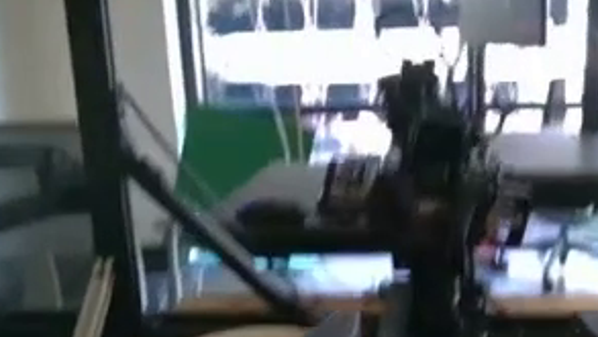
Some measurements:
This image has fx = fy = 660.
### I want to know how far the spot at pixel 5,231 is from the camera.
93.8 cm

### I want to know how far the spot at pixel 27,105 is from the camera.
343.1 cm

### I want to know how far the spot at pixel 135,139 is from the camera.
79.0 cm

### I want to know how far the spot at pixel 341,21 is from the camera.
348.7 cm

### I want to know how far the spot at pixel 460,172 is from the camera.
57.4 cm

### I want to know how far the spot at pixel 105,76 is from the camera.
76.3 cm

